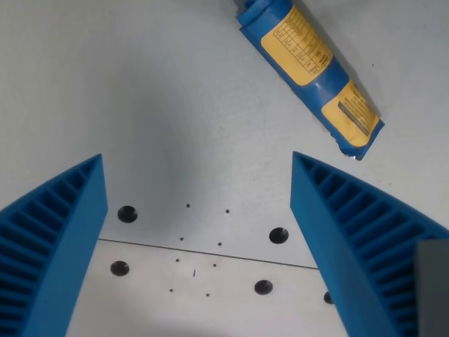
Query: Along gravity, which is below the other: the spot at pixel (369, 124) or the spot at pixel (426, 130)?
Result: The spot at pixel (426, 130) is lower.
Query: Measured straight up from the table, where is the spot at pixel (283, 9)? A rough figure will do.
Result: It's 3 centimetres up.
